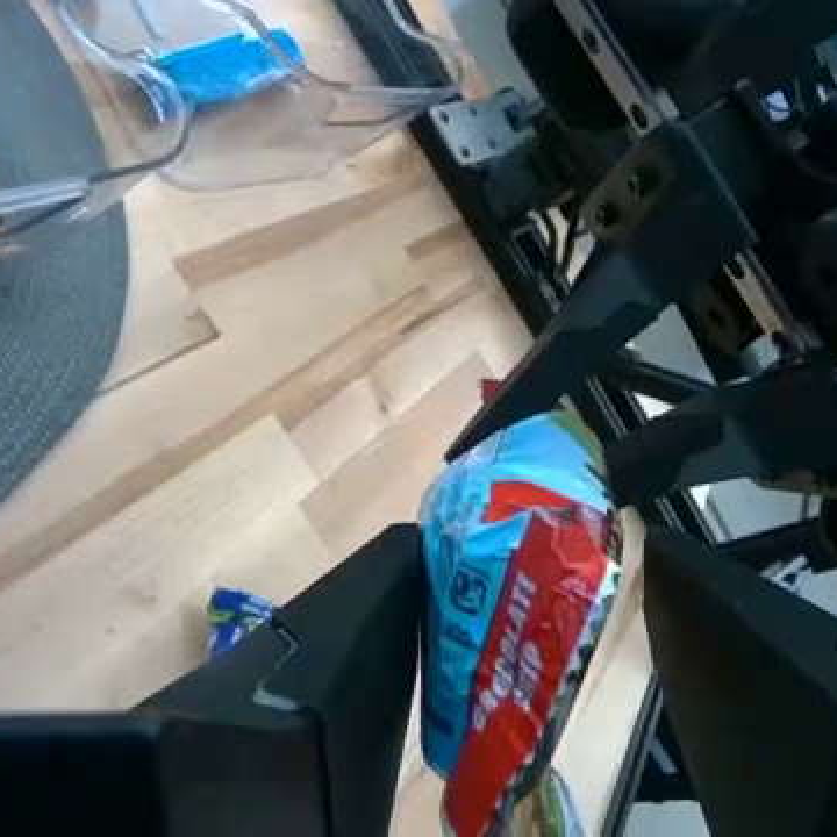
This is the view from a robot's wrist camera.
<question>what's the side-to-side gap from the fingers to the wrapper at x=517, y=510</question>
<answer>0.4 cm left.</answer>
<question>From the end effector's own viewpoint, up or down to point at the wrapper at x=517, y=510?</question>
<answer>I'd say up.</answer>
